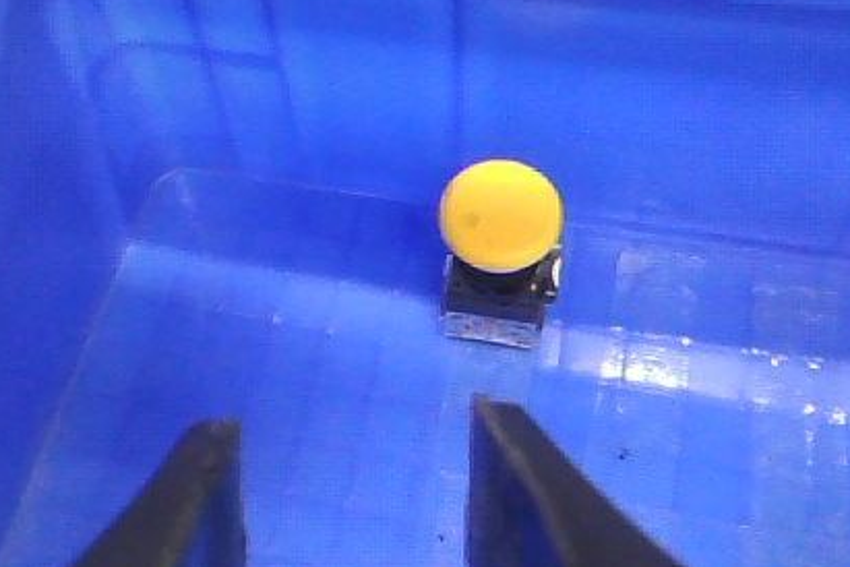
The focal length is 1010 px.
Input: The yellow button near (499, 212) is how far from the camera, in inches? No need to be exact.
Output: 12
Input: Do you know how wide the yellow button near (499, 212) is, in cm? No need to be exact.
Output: 4
